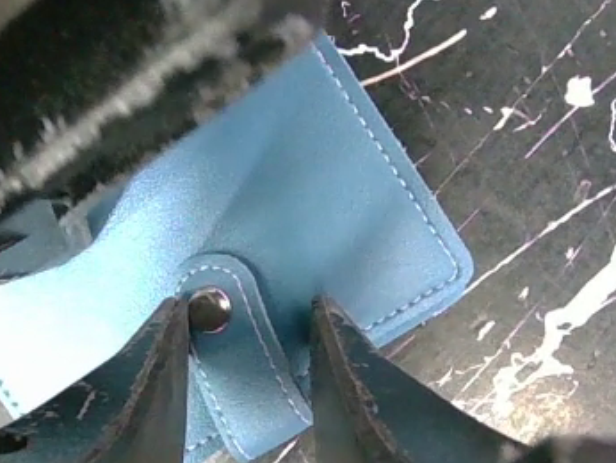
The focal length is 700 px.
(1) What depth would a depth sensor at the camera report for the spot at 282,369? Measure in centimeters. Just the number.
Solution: 15.2
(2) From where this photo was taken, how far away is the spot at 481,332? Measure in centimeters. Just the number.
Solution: 16.3
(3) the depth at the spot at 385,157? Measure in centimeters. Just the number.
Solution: 15.4
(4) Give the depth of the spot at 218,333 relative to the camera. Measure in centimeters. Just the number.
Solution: 15.0
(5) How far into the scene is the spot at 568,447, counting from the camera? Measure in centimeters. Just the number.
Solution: 3.5
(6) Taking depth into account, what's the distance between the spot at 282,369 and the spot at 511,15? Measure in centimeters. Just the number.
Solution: 9.2
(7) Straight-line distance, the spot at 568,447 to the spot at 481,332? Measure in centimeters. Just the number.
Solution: 13.1
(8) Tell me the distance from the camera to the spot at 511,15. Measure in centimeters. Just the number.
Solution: 15.6
